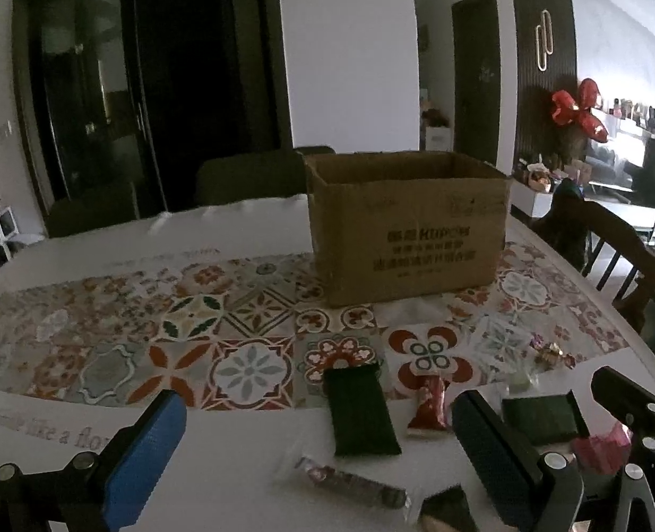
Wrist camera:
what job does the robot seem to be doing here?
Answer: Probably picking up the small wrapped packets and putting them in the box.
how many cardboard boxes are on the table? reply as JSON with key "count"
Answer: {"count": 1}
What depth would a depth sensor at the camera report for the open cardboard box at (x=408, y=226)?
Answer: 33.7 cm
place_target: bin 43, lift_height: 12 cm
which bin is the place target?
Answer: bin 43
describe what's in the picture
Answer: A cardboard box and several small wrapped packets sit on a table with a patterned tile-style runner, with dark gripper parts at the bottom edge and a room with chairs and red balloons behind.
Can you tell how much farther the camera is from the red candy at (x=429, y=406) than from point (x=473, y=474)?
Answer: 4.2 cm
